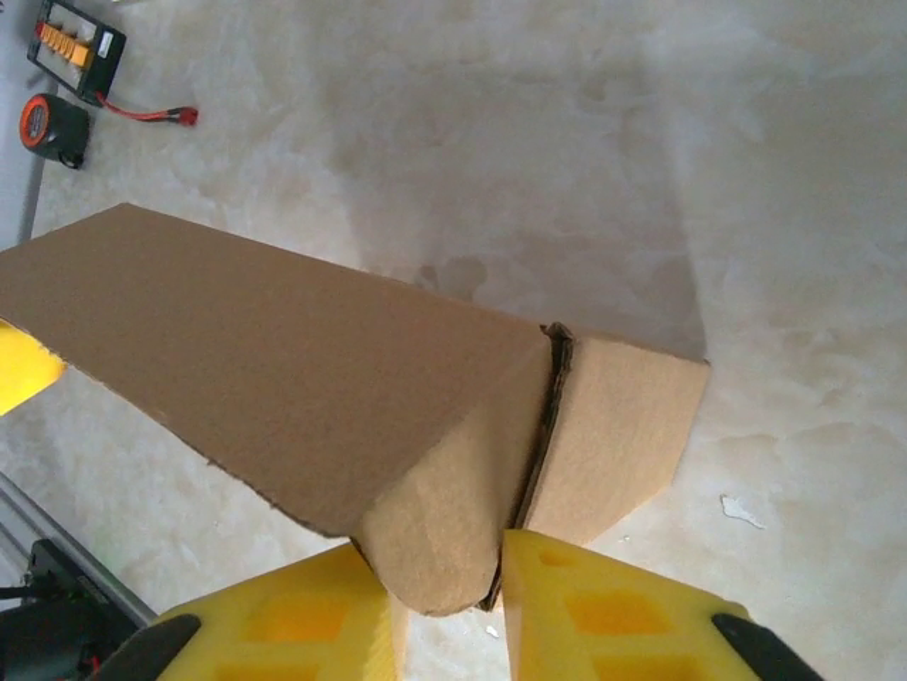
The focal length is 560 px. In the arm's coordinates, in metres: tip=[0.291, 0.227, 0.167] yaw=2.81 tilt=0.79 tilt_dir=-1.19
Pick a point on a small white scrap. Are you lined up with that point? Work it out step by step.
Small white scrap: at (740, 508)
Going straight down, the gripper lands at: (457, 557)
Offset right in the image ≈ 0.026 m
Offset up in the image ≈ -0.013 m, ignoring height (the point only appears above the landing spot because of the viewpoint)
Image right, in the arm's axes = (cos(yaw), sin(yaw)) = (cos(2.81), sin(2.81)) = (-0.946, 0.326)
Image up, in the arm's axes = (-sin(yaw), cos(yaw)) = (-0.326, -0.946)
Move = offset right × image right + offset up × image up = 0.026 × (-0.946, 0.326) + (-0.013) × (-0.326, -0.946) = (-0.020, 0.021) m
Goal = tip + move = (0.291, 0.227) + (-0.020, 0.021) = (0.271, 0.248) m
Length of the move = √((-0.020)² + 0.021²) = 0.029 m
Lined up (within 0.02 m)? 0.029 ≥ 0.02, so no
